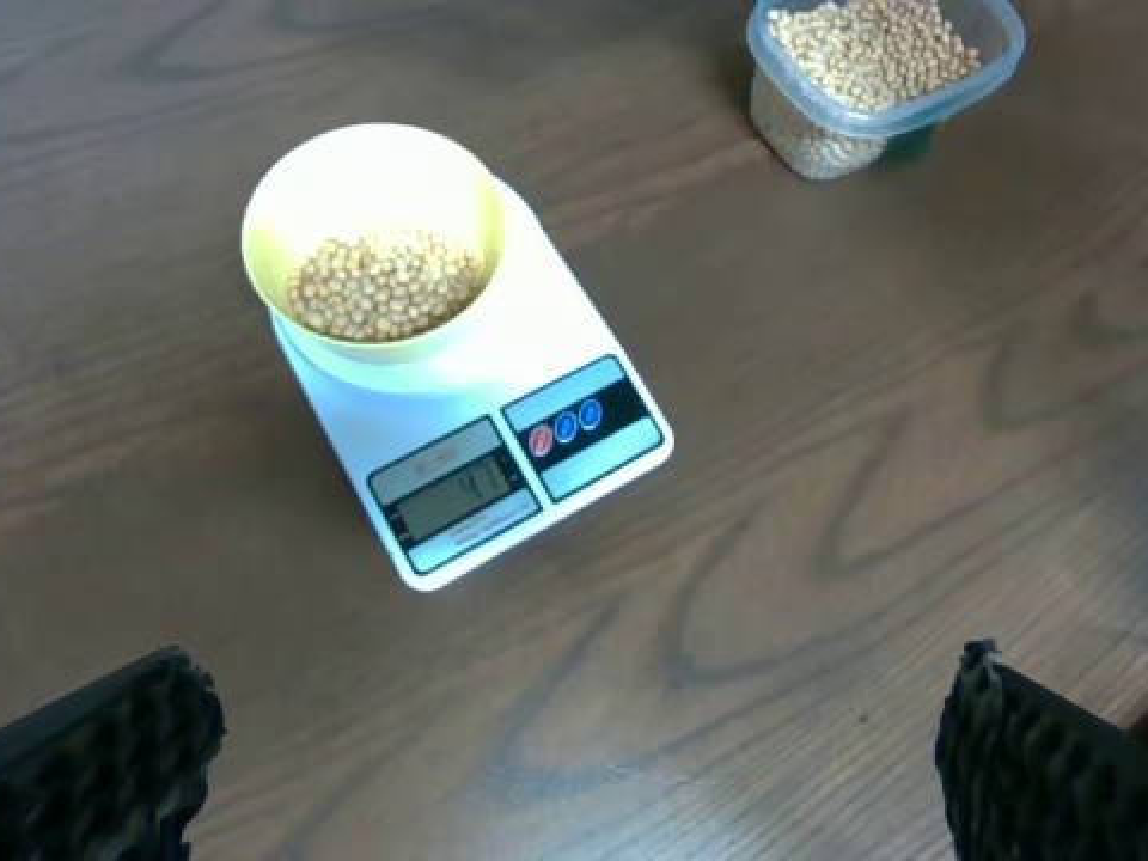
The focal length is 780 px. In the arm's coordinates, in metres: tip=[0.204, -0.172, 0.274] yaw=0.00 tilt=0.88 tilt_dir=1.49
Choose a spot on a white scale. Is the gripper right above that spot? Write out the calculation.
White scale: pixel (493, 434)
Going straight down, the gripper lands at: (523, 756)
Gap right in the picture ≈ -0.021 m
Gap up in the picture ≈ 0.145 m
Picture right, in the arm's axes = (cos(yaw), sin(yaw)) = (cos(0.00), sin(0.00)) = (1.000, 0.000)
Picture up, in the arm's axes = (-sin(yaw), cos(yaw)) = (0.000, 1.000)
Move = gap right · picture right + gap up · picture up = -0.021 · (1.000, 0.000) + 0.145 · (0.000, 1.000) = (-0.021, 0.145) m
New position = tip + move = (0.204, -0.172) + (-0.021, 0.145) = (0.183, -0.027) m
Length of the move = √((-0.021)² + 0.145²) = 0.147 m
Lined up (within 0.02 m)? 0.147 ≥ 0.02, so no
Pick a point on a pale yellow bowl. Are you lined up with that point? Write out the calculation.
Pale yellow bowl: pixel (376, 178)
Going straight down, the gripper lands at: (523, 756)
Gap right in the picture ≈ -0.086 m
Gap up in the picture ≈ 0.261 m
Picture right, in the arm's axes = (cos(yaw), sin(yaw)) = (cos(0.00), sin(0.00)) = (1.000, 0.000)
Picture up, in the arm's axes = (-sin(yaw), cos(yaw)) = (0.000, 1.000)
Move = gap right · picture right + gap up · picture up = -0.086 · (1.000, 0.000) + 0.261 · (0.000, 1.000) = (-0.086, 0.261) m
New position = tip + move = (0.204, -0.172) + (-0.086, 0.261) = (0.118, 0.089) m
Length of the move = √((-0.086)² + 0.261²) = 0.275 m
Lined up (within 0.02 m)? 0.275 ≥ 0.02, so no
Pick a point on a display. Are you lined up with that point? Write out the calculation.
Display: pixel (472, 486)
Going straight down, the gripper lands at: (523, 756)
Gap right in the picture ≈ -0.030 m
Gap up in the picture ≈ 0.119 m
Picture right, in the arm's axes = (cos(yaw), sin(yaw)) = (cos(0.00), sin(0.00)) = (1.000, 0.000)
Picture up, in the arm's axes = (-sin(yaw), cos(yaw)) = (0.000, 1.000)
Move = gap right · picture right + gap up · picture up = -0.030 · (1.000, 0.000) + 0.119 · (0.000, 1.000) = (-0.030, 0.119) m
New position = tip + move = (0.204, -0.172) + (-0.030, 0.119) = (0.174, -0.053) m
Length of the move = √((-0.030)² + 0.119²) = 0.123 m
Lined up (within 0.02 m)? 0.123 ≥ 0.02, so no
